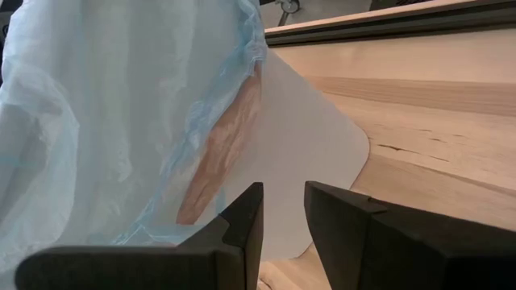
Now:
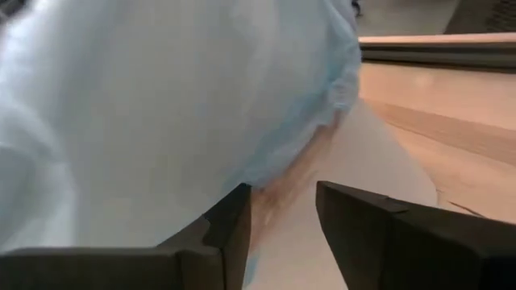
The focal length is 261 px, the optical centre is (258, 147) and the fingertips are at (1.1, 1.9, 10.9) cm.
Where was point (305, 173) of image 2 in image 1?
[246, 114]
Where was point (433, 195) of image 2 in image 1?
[366, 142]
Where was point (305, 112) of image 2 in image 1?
[230, 69]
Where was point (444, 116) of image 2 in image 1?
[367, 78]
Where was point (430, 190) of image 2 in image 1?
[363, 138]
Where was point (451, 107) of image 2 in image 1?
[372, 70]
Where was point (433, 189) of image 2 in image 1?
[365, 138]
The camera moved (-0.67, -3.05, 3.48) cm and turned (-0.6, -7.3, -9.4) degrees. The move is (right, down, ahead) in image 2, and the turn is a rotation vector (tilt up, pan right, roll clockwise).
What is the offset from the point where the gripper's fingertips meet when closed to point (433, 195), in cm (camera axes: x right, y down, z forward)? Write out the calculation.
Match in image 1: (366, 142)
Lens distortion: small
Corrected for the turn = (366, 142) rotated by (0.6, 7.3, 9.4) degrees = (407, 161)
Parallax in y = 161 - 195 = -34 px
Pixels from centre = 161 - 147 = 14 px
Depth = (focal length * move down - pixels from centre * move ahead) / parallax = (261 * (-3.05) - 14 * 3.48) / (-34) = (-796.05 - 48.72) / (-34) = -844.77 / (-34) = 24.8 cm
Right of the camera ≈ 16.8 cm
Down from the camera ≈ 4.6 cm
From the fingertips = (right, down, depth) - fingertips = (16.8, 4.6, 24.8) - (1.1, 1.9, 10.9) = (15.7, 2.7, 13.9) cm
Between the fingers? no
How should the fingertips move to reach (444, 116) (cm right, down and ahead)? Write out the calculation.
Match in image 1: (367, 78)
Lens distortion: small, but the shift is too small to rely on once the turn is undone
Depth by eye ≈ 26.6 cm
Right of the camera ≈ 19.2 cm
Down from the camera ≈ -3.2 cm
From the fingertips = (right, down, depth) - fingertips = (19.2, -3.2, 26.6) - (1.1, 1.9, 10.9) = (18.1, -5.1, 15.7) cm
Between the fingers? no
